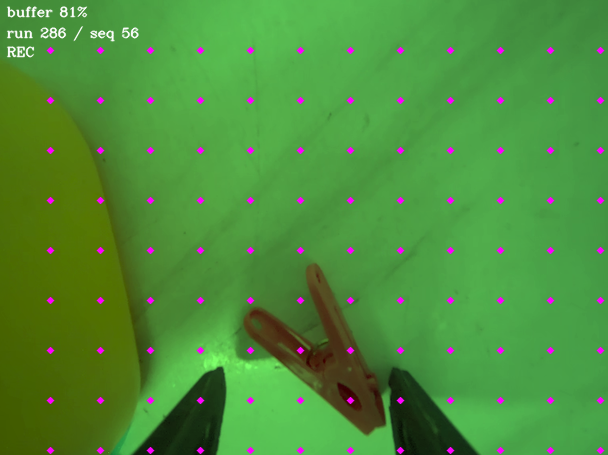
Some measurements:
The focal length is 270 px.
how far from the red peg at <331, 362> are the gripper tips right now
1.3 centimetres

